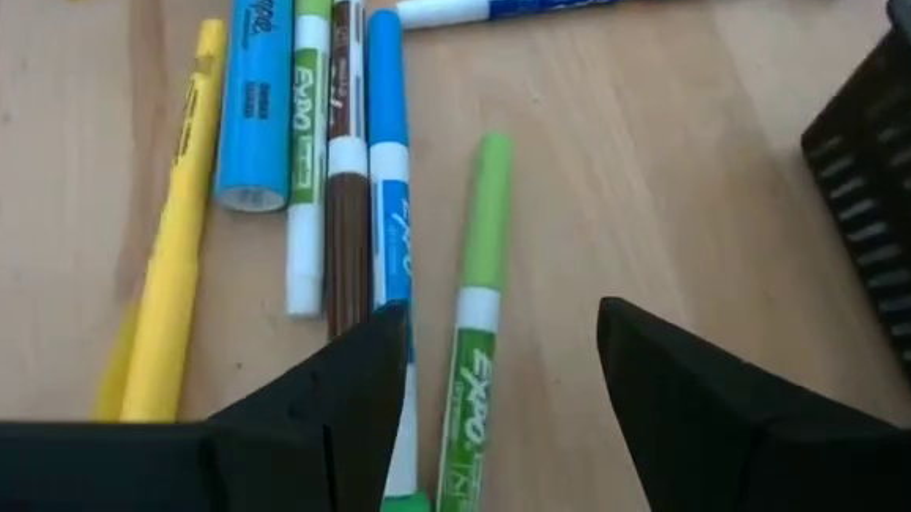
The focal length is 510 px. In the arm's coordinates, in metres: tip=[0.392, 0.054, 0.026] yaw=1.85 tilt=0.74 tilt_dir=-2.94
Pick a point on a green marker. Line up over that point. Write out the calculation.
Green marker: at (478, 307)
Spot straight below the gripper: (485, 334)
Offset right in the image ≈ -0.001 m
Offset up in the image ≈ 0.007 m
Image right, in the arm's axes = (cos(yaw), sin(yaw)) = (cos(1.85), sin(1.85)) = (-0.276, 0.961)
Image up, in the arm's axes = (-sin(yaw), cos(yaw)) = (-0.961, -0.276)
Move = offset right × image right + offset up × image up = -0.001 × (-0.276, 0.961) + 0.007 × (-0.961, -0.276) = (-0.006, -0.003) m
Target = tip + move = (0.392, 0.054) + (-0.006, -0.003) = (0.386, 0.051) m
Length of the move = √((-0.006)² + (-0.003)²) = 0.007 m
Lined up before the move (within 0.02 m)? 0.007 < 0.02, so yes
